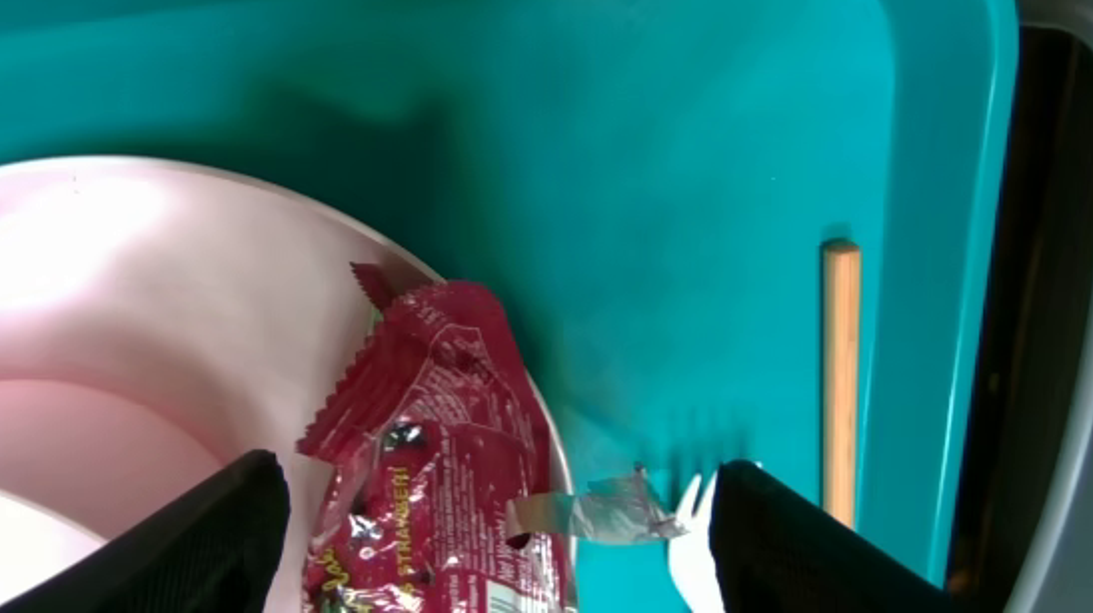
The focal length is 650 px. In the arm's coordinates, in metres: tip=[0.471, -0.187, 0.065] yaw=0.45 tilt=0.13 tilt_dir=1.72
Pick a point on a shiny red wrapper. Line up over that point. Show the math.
Shiny red wrapper: at (426, 432)
Where the gripper would land: (491, 400)
Error right in the picture ≈ -0.012 m
Error up in the picture ≈ -0.004 m
Picture right, in the arm's axes = (cos(yaw), sin(yaw)) = (cos(0.45), sin(0.45)) = (0.900, 0.435)
Picture up, in the arm's axes = (-sin(yaw), cos(yaw)) = (-0.435, 0.900)
Move = error right × picture right + error up × picture up = -0.012 × (0.900, 0.435) + (-0.004) × (-0.435, 0.900) = (-0.009, -0.009) m
New position = tip + move = (0.471, -0.187) + (-0.009, -0.009) = (0.462, -0.196) m
Distance to move = √((-0.009)² + (-0.009)²) = 0.013 m
Lined up before moving (within 0.02 m)? 0.013 < 0.02, so yes
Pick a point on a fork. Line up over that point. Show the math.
Fork: at (692, 566)
Where the gripper would land: (491, 400)
Error right in the picture ≈ 0.056 m
Error up in the picture ≈ -0.075 m
Picture right, in the arm's axes = (cos(yaw), sin(yaw)) = (cos(0.45), sin(0.45)) = (0.900, 0.435)
Picture up, in the arm's axes = (-sin(yaw), cos(yaw)) = (-0.435, 0.900)
Move = error right × picture right + error up × picture up = 0.056 × (0.900, 0.435) + (-0.075) × (-0.435, 0.900) = (0.083, -0.043) m
New position = tip + move = (0.471, -0.187) + (0.083, -0.043) = (0.554, -0.230) m
Distance to move = √(0.083² + (-0.043)²) = 0.093 m
Lined up before moving (within 0.02 m)? 0.093 ≥ 0.02, so no
